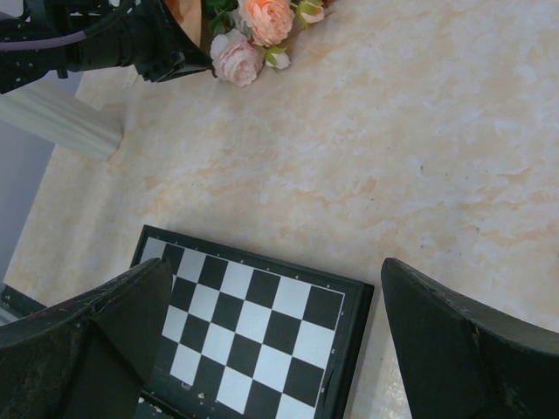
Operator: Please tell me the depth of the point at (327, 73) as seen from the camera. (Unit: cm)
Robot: 48.7 centimetres
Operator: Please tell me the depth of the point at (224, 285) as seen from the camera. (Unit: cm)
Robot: 42.4 centimetres
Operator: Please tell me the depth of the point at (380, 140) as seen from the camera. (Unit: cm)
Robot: 42.4 centimetres
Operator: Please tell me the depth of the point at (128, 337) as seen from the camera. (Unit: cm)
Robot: 10.6 centimetres
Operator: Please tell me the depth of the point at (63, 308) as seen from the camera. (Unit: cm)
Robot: 9.2 centimetres
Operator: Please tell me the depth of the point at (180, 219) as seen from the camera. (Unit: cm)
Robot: 54.0 centimetres
